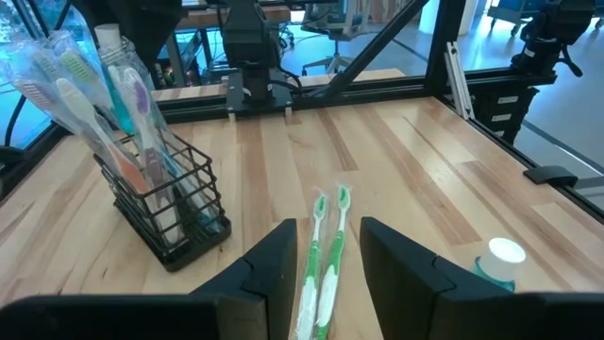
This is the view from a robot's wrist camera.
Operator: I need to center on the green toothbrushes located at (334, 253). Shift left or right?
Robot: right
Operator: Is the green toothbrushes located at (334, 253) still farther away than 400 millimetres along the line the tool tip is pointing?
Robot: no
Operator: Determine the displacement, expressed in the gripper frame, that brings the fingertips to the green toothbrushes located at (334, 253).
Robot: right 20 millimetres, then down 127 millimetres, then forward 167 millimetres
